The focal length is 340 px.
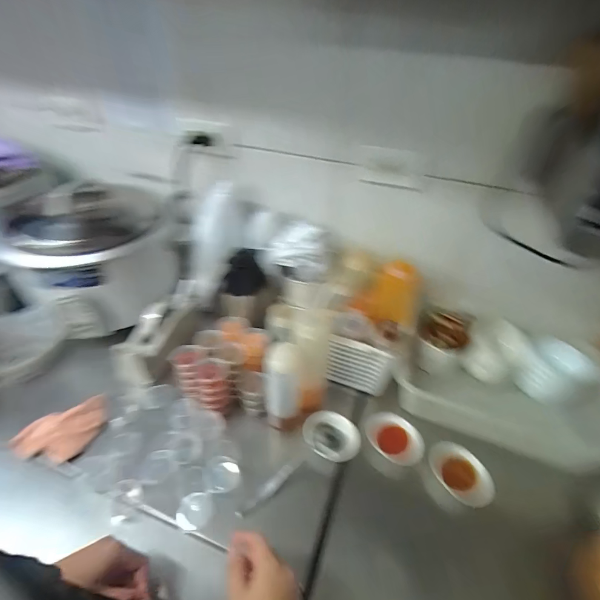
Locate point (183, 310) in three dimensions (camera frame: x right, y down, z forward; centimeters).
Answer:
(-26.3, 2.4, 77.3)

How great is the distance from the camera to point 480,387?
0.735m

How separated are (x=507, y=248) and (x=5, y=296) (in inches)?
41.82

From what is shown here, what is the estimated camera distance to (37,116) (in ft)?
3.031

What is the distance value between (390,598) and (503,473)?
358 millimetres

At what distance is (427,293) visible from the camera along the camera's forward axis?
2.488ft

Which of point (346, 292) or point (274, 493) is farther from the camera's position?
point (346, 292)

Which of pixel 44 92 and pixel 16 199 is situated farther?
pixel 44 92

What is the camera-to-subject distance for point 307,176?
775 mm

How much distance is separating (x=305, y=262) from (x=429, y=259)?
0.860 ft

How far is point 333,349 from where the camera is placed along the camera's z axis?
66.9 cm

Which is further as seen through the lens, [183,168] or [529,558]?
[183,168]

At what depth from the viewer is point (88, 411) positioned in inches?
24.62

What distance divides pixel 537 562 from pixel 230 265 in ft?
2.807

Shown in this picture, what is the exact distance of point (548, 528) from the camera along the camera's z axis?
694mm

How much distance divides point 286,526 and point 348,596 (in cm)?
37.5

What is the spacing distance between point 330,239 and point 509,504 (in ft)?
2.276

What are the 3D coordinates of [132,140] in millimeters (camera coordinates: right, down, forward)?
(-443, -422, 900)

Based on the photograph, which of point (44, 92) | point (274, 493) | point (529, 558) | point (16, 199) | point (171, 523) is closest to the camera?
point (171, 523)

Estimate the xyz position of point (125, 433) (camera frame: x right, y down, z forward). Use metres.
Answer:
(-0.319, 0.243, 0.624)

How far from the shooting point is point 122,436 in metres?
0.617

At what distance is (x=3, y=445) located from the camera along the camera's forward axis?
0.584m

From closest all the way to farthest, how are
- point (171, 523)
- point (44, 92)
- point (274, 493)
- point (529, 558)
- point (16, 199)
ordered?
1. point (171, 523)
2. point (274, 493)
3. point (529, 558)
4. point (16, 199)
5. point (44, 92)
